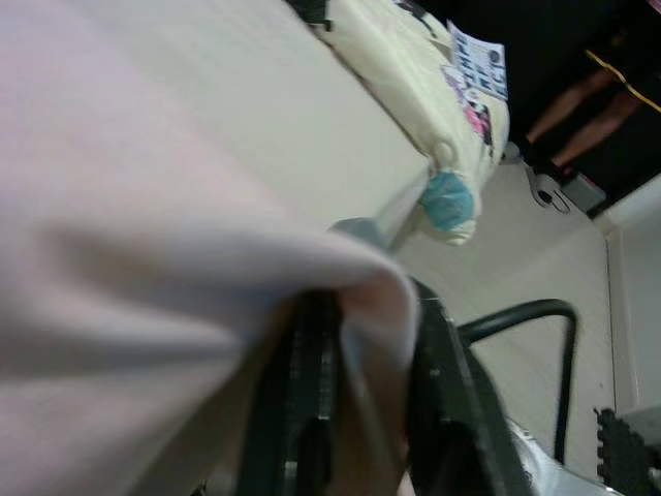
The estimated depth of pixel (x=375, y=406) from the camera is 3.1 inches.
The estimated depth of pixel (x=295, y=382) from the camera is 2.7 inches.
The estimated depth of pixel (x=304, y=238) from the camera is 3.0 inches.
The estimated depth of pixel (x=286, y=409) from the camera is 2.6 inches.
The estimated depth of pixel (x=237, y=355) from the camera is 3.1 inches.
The estimated depth of pixel (x=262, y=289) from the camera is 3.0 inches.
Seen from the camera, pixel (x=468, y=393) lies at a depth of 2.6 inches.
